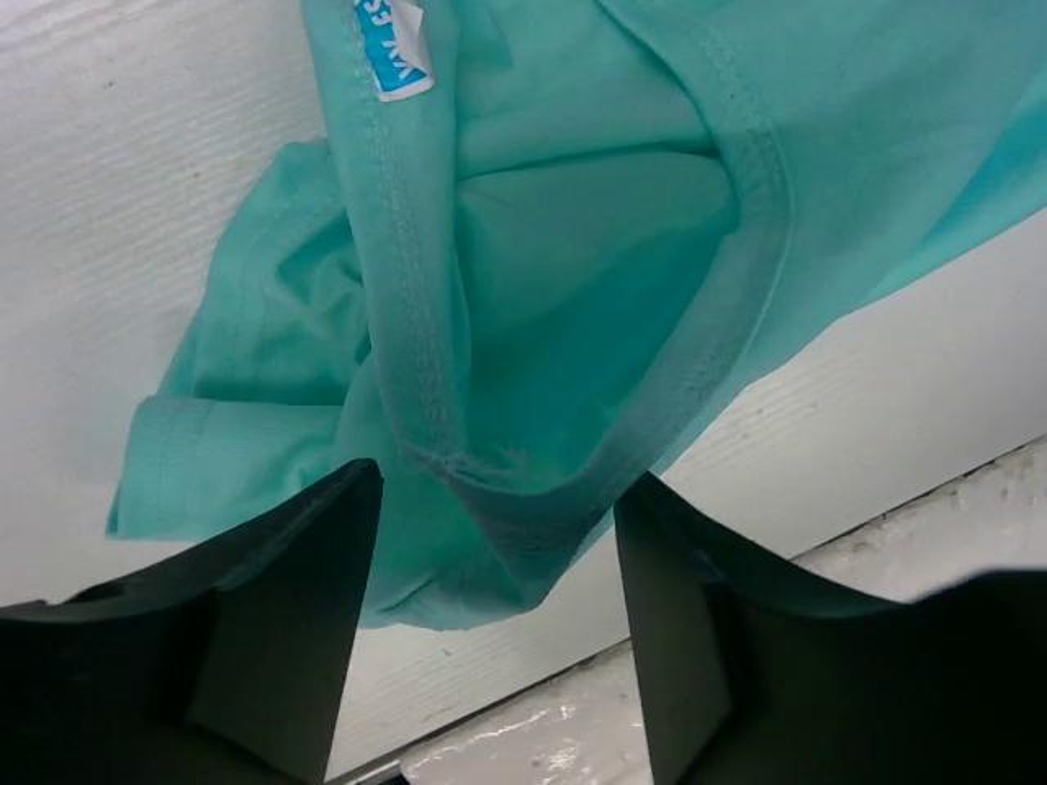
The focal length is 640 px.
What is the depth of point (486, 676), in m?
0.275
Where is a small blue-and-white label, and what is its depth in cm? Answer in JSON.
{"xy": [401, 69], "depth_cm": 14.1}
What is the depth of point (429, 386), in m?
0.151
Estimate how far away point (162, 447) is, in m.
0.171
